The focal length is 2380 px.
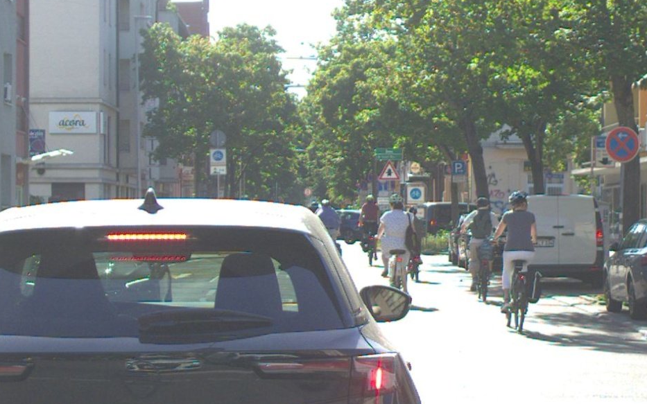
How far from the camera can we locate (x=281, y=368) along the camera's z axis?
721 centimetres

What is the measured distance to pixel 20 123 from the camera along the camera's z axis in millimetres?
63733

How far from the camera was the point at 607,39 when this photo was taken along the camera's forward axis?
39.4 m

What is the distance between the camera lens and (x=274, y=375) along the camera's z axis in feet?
23.2

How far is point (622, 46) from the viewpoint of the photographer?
39398mm

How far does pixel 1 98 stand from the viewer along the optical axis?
6069cm

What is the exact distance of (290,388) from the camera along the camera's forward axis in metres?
7.03
